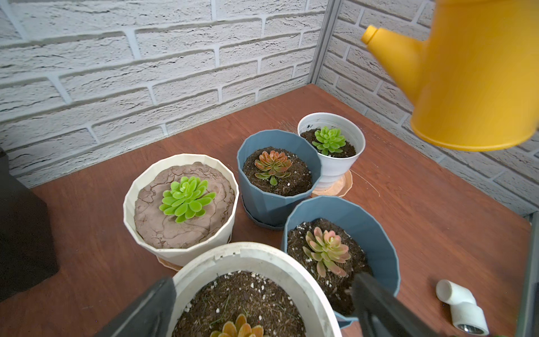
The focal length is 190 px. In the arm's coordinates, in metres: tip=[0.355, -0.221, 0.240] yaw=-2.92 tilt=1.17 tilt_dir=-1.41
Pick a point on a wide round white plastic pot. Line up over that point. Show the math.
Wide round white plastic pot: pixel (178, 256)
Going straight down, the gripper lands at: (248, 314)
Offset right in the image ~ -0.083 m
Offset up in the image ~ 0.049 m
Image right, in the arm's axes = (cos(yaw), sin(yaw)) = (cos(-2.92), sin(-2.92)) = (-0.976, -0.220)
Image up, in the arm's axes = (-sin(yaw), cos(yaw)) = (0.220, -0.976)
Move = offset right * image right + offset up * image up = -0.083 * (-0.976, -0.220) + 0.049 * (0.220, -0.976) = (0.092, -0.030) m
New position = tip + move = (0.355, -0.221) + (0.092, -0.030) = (0.447, -0.251) m
Distance to move = sqrt(0.092**2 + (-0.030)**2) = 0.097 m
Lined up before moving (within 0.02 m)? 0.097 >= 0.02, so no
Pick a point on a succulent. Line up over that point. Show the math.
Succulent: pixel (184, 200)
Going straight down, the gripper lands at: (248, 314)
Offset right in the image ~ -0.088 m
Offset up in the image ~ 0.108 m
Image right, in the arm's axes = (cos(yaw), sin(yaw)) = (cos(-2.92), sin(-2.92)) = (-0.976, -0.220)
Image up, in the arm's axes = (-sin(yaw), cos(yaw)) = (0.220, -0.976)
Move = offset right * image right + offset up * image up = -0.088 * (-0.976, -0.220) + 0.108 * (0.220, -0.976) = (0.110, -0.086) m
New position = tip + move = (0.355, -0.221) + (0.110, -0.086) = (0.465, -0.307) m
Distance to move = sqrt(0.110**2 + (-0.086)**2) = 0.140 m
Lined up before moving (within 0.02 m)? 0.140 >= 0.02, so no
